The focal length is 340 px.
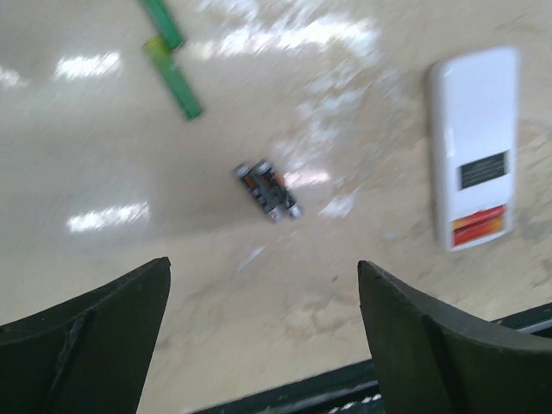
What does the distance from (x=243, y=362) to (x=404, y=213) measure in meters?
0.163

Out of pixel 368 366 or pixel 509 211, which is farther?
pixel 368 366

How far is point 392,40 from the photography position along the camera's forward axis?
199 mm

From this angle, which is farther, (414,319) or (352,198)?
(352,198)

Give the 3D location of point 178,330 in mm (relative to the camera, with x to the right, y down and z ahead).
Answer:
(-72, 84, 232)

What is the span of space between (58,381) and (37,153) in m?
0.152

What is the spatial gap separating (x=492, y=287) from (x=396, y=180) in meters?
0.143

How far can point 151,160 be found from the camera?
0.632 feet

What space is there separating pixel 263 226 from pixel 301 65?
0.329 ft

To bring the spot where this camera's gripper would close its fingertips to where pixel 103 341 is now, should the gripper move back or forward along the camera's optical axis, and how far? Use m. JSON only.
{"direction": "back", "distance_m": 0.059}

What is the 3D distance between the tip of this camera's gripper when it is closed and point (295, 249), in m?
0.085

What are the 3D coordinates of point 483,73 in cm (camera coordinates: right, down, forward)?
(12.1, -8.1, 19.9)

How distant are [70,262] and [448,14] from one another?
274 millimetres

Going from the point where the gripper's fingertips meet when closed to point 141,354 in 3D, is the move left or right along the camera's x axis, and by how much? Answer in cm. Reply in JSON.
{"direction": "left", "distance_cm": 4.0}

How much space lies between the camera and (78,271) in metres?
0.204

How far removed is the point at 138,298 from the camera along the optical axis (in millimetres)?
112

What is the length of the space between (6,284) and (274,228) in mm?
164

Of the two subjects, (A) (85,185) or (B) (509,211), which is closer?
(A) (85,185)

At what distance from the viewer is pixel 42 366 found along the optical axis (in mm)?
67

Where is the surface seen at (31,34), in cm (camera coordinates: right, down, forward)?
(-12.2, -8.5, 16.2)

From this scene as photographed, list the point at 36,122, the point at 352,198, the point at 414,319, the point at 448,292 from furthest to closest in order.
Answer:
the point at 448,292
the point at 352,198
the point at 36,122
the point at 414,319

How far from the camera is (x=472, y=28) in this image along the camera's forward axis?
20.7 centimetres

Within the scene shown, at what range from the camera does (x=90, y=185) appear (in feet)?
0.623

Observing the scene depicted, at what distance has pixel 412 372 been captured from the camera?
0.287 feet

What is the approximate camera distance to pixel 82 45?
168 millimetres

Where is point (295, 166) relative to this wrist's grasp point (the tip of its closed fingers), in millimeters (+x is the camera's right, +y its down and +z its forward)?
(17, -52, 64)

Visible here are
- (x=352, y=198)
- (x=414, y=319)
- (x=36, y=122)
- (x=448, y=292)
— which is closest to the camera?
(x=414, y=319)
